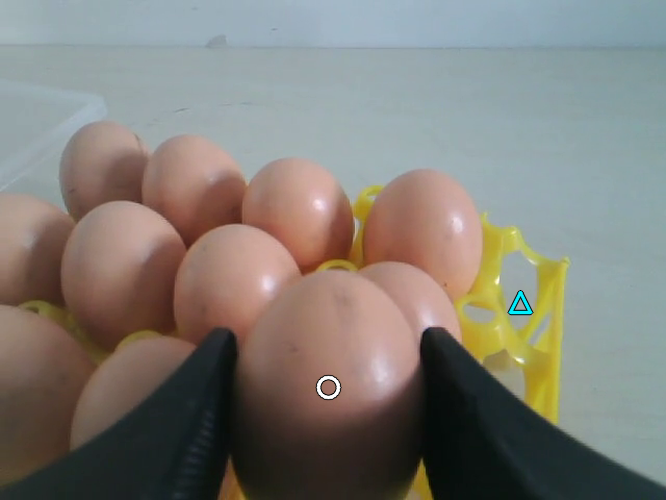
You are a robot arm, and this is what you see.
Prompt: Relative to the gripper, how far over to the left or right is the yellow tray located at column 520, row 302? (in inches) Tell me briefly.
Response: Roughly 3.3 in right.

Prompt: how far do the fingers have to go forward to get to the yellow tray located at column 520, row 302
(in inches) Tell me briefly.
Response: 3.8 in ahead.

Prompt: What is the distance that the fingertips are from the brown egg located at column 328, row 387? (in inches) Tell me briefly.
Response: 1.2 in, roughly.

